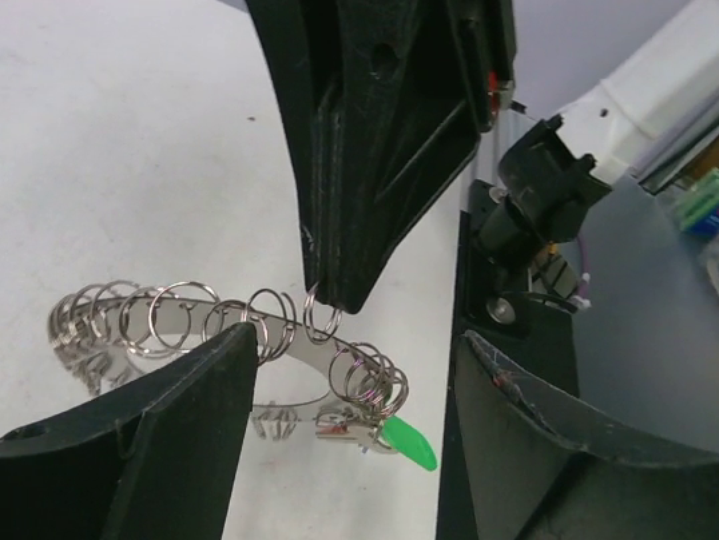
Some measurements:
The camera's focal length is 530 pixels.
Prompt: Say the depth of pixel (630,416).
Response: Pixel (630,416) sits about 48.6 centimeters away.

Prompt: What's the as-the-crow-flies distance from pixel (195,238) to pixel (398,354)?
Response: ~19.3 centimeters

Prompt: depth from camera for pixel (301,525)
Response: About 33.4 centimeters.

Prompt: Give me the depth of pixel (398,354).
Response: 43.7 centimeters from the camera.

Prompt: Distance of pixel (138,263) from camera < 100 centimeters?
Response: yes

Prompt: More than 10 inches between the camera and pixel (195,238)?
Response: yes

